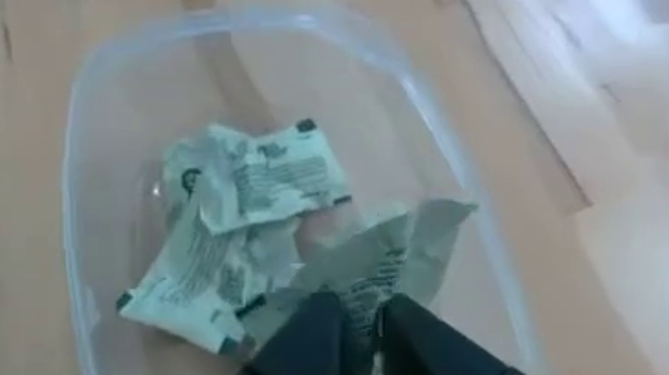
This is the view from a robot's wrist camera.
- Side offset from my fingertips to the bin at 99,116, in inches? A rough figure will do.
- 3in to the left
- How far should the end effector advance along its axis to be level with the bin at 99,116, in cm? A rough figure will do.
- approximately 10cm
